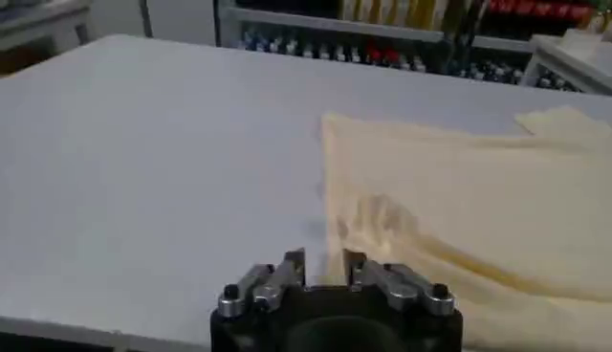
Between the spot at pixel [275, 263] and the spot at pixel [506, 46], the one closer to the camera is the spot at pixel [275, 263].
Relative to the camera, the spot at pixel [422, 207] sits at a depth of 12.9 inches.
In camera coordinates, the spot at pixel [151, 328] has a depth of 8.1 inches.
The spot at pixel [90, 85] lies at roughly 18.7 inches from the camera.
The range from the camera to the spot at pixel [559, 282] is 10.6 inches.
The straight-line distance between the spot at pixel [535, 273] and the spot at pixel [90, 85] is 24.0 inches.
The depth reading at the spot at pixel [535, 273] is 10.8 inches.
